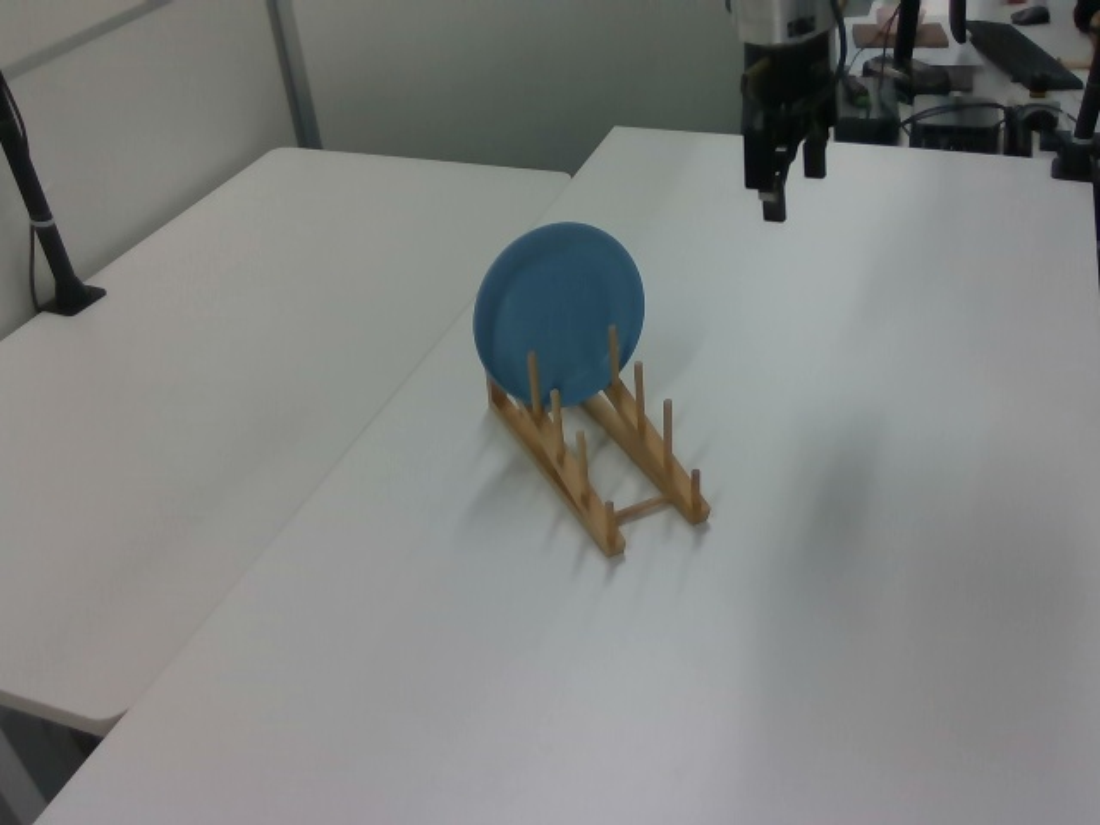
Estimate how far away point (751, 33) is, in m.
0.919
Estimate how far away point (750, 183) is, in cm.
97.6
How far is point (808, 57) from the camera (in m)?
0.924
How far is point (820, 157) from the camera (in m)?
1.051
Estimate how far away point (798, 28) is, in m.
0.900
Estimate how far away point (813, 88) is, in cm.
94.3
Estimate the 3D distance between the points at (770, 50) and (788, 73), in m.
0.032
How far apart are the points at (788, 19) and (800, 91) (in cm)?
6.9
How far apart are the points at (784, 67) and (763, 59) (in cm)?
2.1
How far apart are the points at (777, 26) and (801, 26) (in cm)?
2.0
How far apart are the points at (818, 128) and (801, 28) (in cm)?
13.6
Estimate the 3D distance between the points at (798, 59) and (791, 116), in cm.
5.9
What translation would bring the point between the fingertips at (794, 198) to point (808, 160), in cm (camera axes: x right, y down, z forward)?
1.8, -4.2, 1.6
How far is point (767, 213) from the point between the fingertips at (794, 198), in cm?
5.6
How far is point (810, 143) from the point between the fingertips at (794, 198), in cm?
5.9
